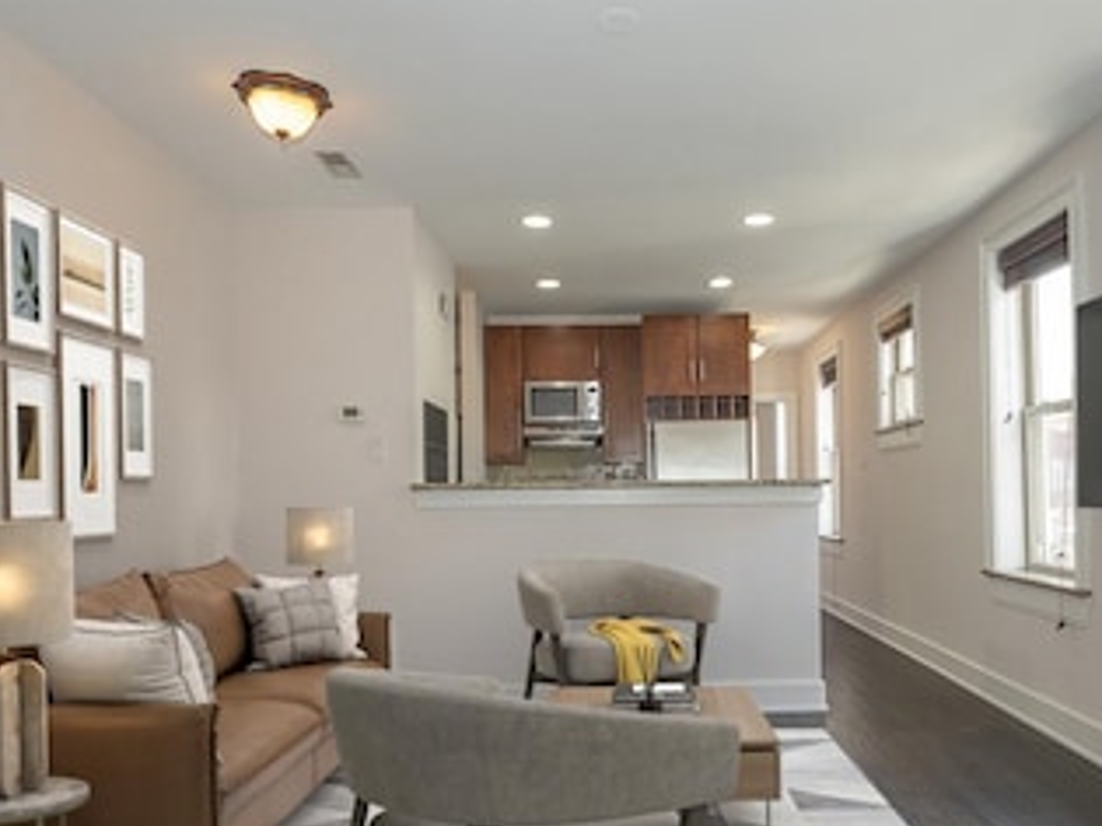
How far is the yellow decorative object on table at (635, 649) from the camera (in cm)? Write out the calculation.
Opposite edges: (598, 636), (682, 636)
Real span ≈ 31.3 cm
Span in the image = 682 - 598 = 84 px
Focal length ≈ 1110 px
Distance from the camera = focal length × real span / span in the image = 1110 × 31.3 / 84 = 413.6 cm
